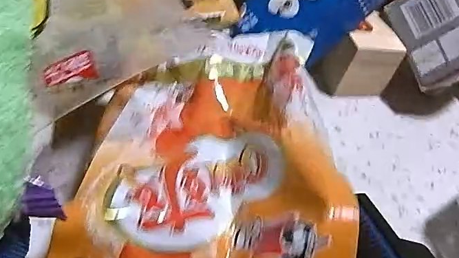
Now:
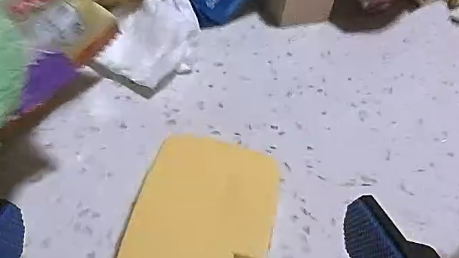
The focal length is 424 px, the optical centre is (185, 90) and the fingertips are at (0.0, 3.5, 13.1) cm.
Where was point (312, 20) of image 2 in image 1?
[364, 94]
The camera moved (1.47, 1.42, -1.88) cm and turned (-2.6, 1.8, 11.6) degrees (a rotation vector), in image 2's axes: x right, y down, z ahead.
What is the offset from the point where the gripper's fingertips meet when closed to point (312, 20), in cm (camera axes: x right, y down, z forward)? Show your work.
Match in image 1: (364, 94)
Lens distortion: too large to triangulate
Depth by eye ≈ 24.0 cm
Right of the camera ≈ 7.4 cm
Down from the camera ≈ -4.1 cm
From the fingertips = (right, down, depth) − fingertips = (7.4, -4.1, 24.0) − (0.0, 3.5, 13.1) = (7.4, -7.6, 10.9) cm
Between the fingers? no
